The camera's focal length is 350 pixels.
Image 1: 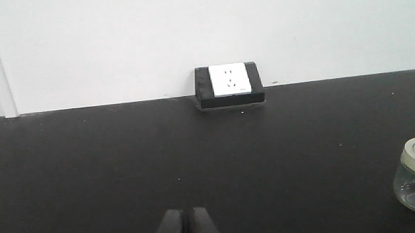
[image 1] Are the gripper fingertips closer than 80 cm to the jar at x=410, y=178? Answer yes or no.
Yes.
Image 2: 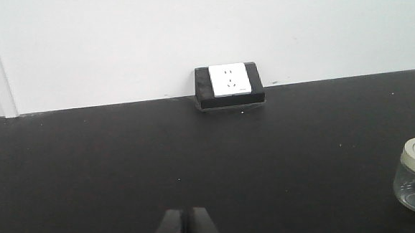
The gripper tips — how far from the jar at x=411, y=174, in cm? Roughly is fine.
43
